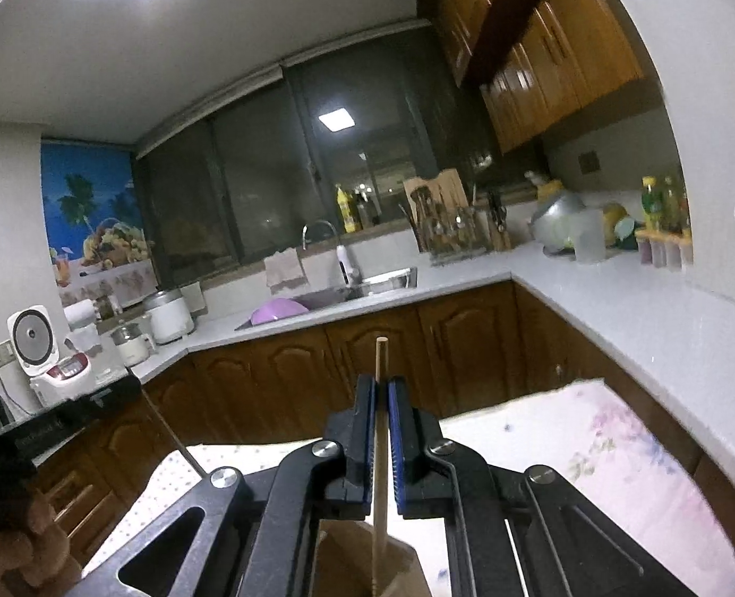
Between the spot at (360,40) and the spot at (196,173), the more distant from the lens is the spot at (196,173).
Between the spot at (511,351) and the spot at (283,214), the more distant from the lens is the spot at (283,214).
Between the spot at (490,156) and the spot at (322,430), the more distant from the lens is the spot at (490,156).
